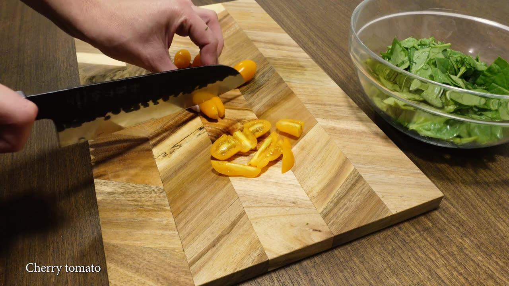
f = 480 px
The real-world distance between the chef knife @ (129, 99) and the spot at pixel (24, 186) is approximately 4 inches.
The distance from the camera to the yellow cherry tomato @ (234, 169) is 16 inches.
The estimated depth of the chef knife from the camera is 16 inches.
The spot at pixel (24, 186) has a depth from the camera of 16 inches.
